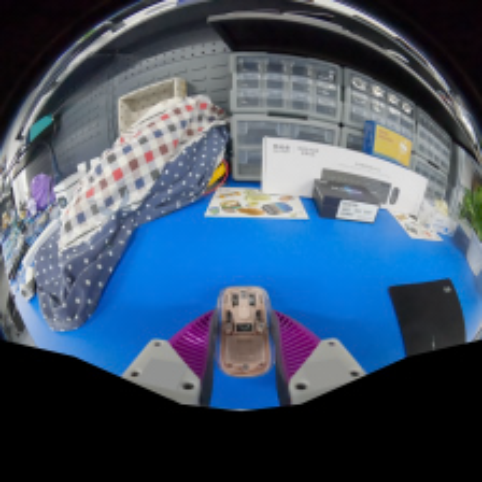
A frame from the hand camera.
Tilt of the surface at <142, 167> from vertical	12°
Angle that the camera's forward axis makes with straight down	52°
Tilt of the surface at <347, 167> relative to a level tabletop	88°
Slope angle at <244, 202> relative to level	1°
